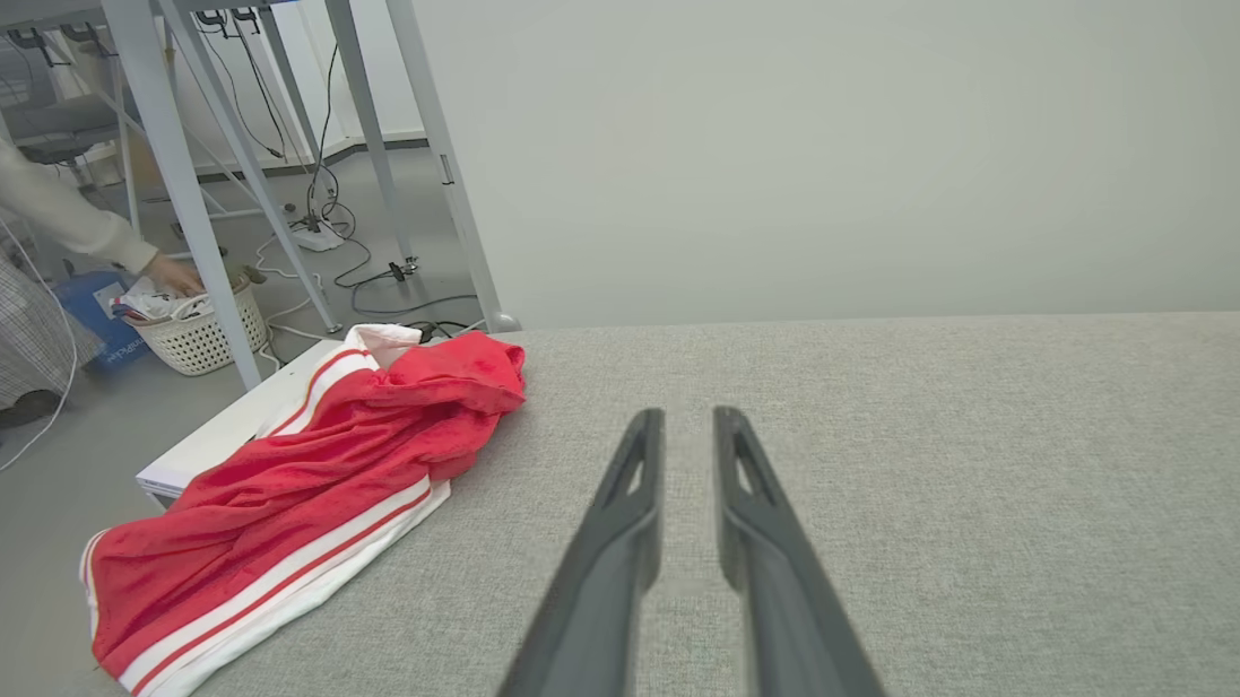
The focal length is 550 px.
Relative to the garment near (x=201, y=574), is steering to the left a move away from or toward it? toward
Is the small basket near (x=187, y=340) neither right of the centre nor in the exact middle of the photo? yes
